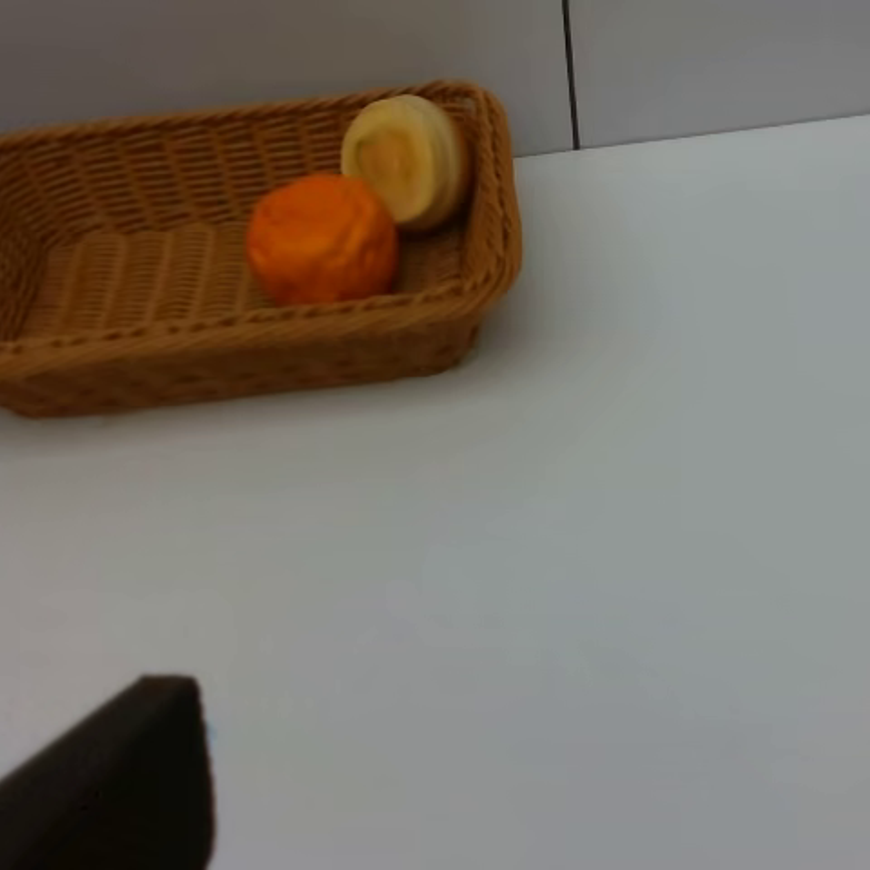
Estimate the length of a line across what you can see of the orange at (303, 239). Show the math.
Real size ~ 7.3 cm
Endpoints: (246, 244), (396, 232)
Size in the image = sqrt((396 - 246)**2 + (244 - 232)**2) = 150 px
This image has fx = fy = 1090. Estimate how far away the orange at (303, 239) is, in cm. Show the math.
Distance from the camera = focal length * real size / size in the image = 1090 * 7.3 / 150 = 53.0 cm
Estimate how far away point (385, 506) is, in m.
0.49
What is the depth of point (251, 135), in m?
0.61
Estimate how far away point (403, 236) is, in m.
0.61
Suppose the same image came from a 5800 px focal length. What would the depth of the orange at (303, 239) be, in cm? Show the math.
Distance from the camera = focal length * real size / size in the image = 5800 * 7.3 / 150 = 282.3 cm
